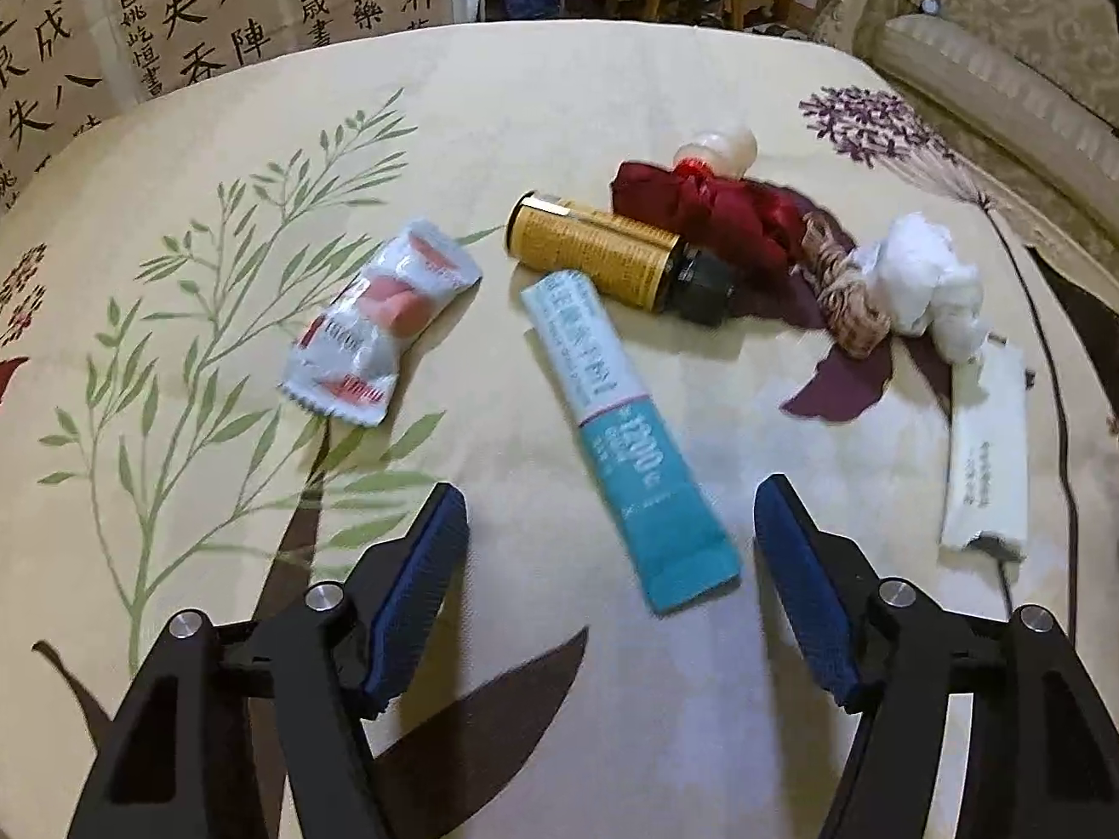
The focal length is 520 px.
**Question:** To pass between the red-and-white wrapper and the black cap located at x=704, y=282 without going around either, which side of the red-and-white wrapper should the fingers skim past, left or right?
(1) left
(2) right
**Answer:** (2) right

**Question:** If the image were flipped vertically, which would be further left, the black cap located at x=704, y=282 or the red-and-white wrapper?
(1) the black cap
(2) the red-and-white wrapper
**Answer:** (2) the red-and-white wrapper

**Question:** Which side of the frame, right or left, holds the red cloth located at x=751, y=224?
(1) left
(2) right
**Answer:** (2) right

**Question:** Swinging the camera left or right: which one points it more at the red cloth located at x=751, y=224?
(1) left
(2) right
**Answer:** (2) right

